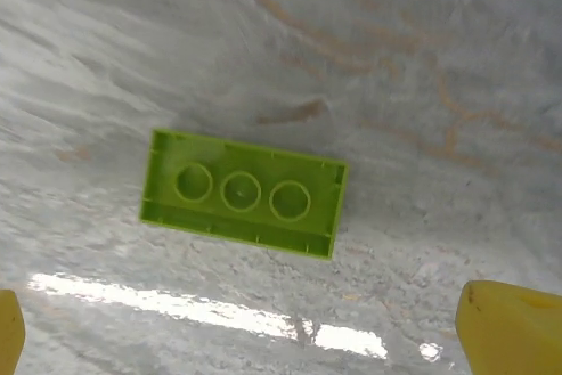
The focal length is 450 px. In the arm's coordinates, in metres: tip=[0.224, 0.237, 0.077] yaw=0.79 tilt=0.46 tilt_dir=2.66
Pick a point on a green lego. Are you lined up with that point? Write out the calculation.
Green lego: pixel (247, 194)
Where the gripper would land: (263, 242)
Offset right in the image ≈ -0.005 m
Offset up in the image ≈ 0.016 m
Image right, in the arm's axes = (cos(yaw), sin(yaw)) = (cos(0.79), sin(0.79)) = (0.704, 0.710)
Image up, in the arm's axes = (-sin(yaw), cos(yaw)) = (-0.710, 0.704)
Move = offset right · image right + offset up · image up = -0.005 · (0.704, 0.710) + 0.016 · (-0.710, 0.704) = (-0.015, 0.008) m
Goal = tip + move = (0.224, 0.237) + (-0.015, 0.008) = (0.209, 0.245) m
Length of the move = √((-0.015)² + 0.008²) = 0.017 m
Lined up (within 0.02 m)? 0.017 < 0.02, so yes
